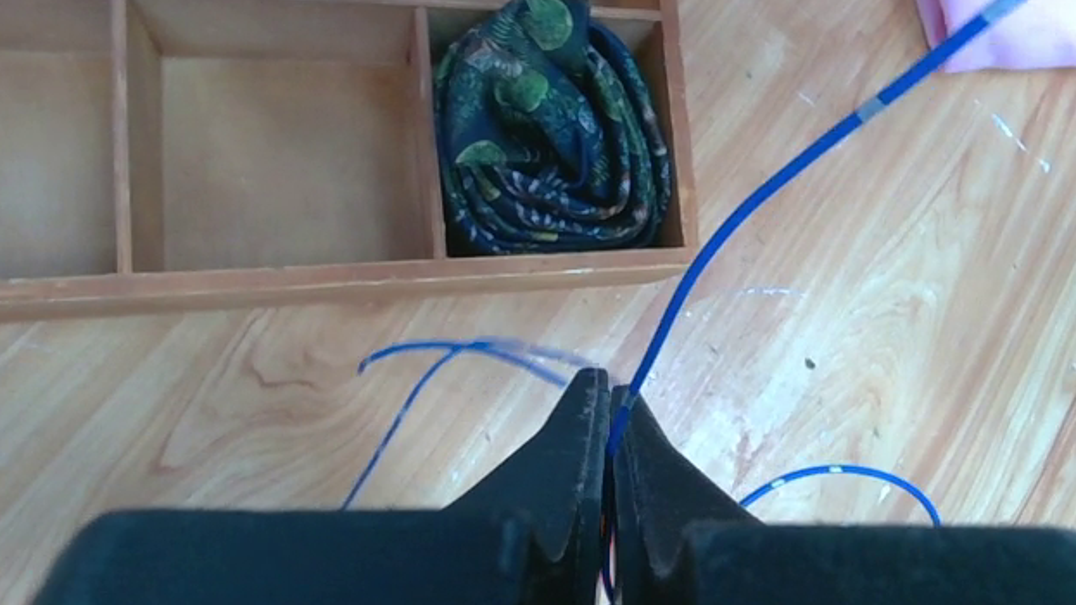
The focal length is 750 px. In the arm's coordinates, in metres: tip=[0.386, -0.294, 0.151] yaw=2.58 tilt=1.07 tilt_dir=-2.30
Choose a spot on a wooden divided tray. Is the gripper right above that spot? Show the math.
Wooden divided tray: at (149, 139)
Spot straight below the gripper: (505, 409)
Gap right in the picture ~ -0.121 m
Gap up in the picture ~ 0.079 m
Picture right, in the arm's axes = (cos(yaw), sin(yaw)) = (cos(2.58), sin(2.58)) = (-0.846, 0.533)
Picture up, in the arm's axes = (-sin(yaw), cos(yaw)) = (-0.533, -0.846)
Move = gap right * picture right + gap up * picture up = -0.121 * (-0.846, 0.533) + 0.079 * (-0.533, -0.846) = (0.060, -0.131) m
Target = tip + move = (0.386, -0.294) + (0.060, -0.131) = (0.446, -0.425) m
Distance to move = sqrt(0.060**2 + (-0.131)**2) = 0.144 m
Lined up (within 0.02 m)? 0.144 >= 0.02, so no
